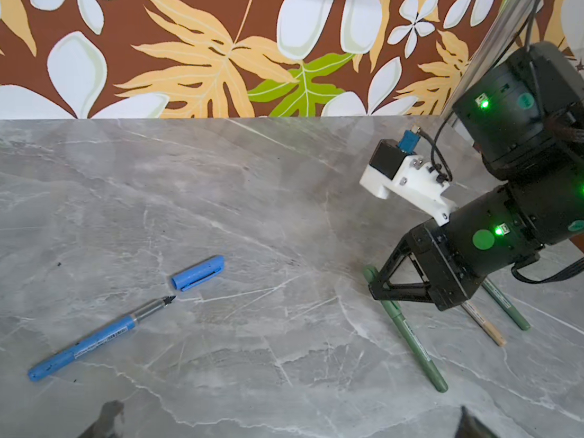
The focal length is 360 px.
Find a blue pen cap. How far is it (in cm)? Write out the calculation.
Location: (204, 271)
Opposite edges: (173, 286), (224, 261)
Span in pixels = sqrt((224 - 173)^2 + (286 - 261)^2) = 57 px
True span ≈ 5.5 cm
Depth = focal length * true span / span in pixels = 360 * 5.5 / 57 = 34.7 cm
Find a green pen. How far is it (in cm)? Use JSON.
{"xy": [391, 306], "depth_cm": 39.3}
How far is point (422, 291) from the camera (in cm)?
33.7
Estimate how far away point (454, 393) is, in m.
0.36
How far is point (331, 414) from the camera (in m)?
0.31
